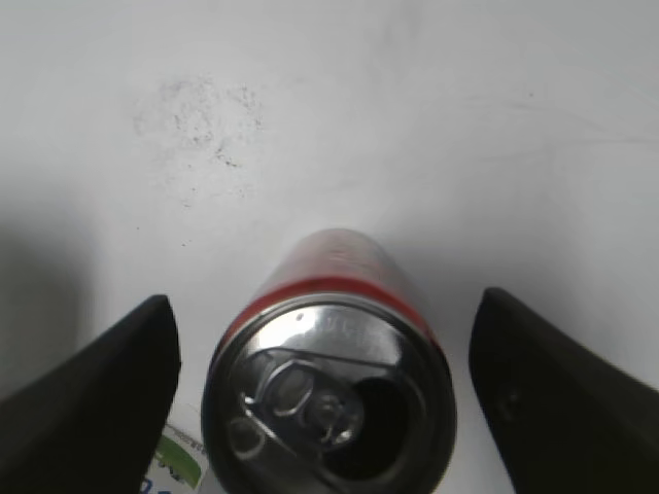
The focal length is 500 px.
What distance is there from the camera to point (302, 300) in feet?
0.358

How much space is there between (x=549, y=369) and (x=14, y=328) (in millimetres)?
258

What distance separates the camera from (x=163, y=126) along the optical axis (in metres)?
0.247

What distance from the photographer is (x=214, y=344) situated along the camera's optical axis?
0.254 metres

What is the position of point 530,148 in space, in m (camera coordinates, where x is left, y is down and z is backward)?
(-0.097, -0.039, -0.247)

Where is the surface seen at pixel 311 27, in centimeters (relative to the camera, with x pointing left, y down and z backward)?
(1.0, -9.7, -24.5)

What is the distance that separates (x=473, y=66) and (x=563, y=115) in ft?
0.164

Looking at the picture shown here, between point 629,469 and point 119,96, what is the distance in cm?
24.9

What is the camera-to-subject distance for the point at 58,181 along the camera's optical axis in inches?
9.81

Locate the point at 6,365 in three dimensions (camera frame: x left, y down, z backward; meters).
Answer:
(0.163, 0.069, -0.255)

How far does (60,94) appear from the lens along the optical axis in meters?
0.247

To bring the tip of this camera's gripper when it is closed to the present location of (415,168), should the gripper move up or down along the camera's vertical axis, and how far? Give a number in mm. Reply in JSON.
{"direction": "up", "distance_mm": 55}

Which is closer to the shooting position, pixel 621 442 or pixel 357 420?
pixel 621 442

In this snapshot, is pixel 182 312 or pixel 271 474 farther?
pixel 182 312

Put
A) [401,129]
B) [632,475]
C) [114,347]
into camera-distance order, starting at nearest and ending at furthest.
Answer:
[632,475] < [114,347] < [401,129]

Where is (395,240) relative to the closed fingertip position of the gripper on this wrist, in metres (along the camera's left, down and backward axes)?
(-0.033, -0.019, -0.129)

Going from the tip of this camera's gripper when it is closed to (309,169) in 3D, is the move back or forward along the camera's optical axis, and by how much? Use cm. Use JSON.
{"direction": "forward", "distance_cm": 12.7}

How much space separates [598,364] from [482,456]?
0.195 meters

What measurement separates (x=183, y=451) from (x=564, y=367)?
212mm

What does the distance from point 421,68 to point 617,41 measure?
94 millimetres

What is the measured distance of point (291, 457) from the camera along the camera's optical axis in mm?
109

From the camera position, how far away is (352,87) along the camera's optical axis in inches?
9.69

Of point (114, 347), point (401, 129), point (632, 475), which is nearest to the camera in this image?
point (632, 475)

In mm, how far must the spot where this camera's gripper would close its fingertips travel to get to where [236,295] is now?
139

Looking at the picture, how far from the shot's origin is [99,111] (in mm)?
247

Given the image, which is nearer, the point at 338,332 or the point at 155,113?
the point at 338,332

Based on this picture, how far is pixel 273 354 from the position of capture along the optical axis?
108 mm
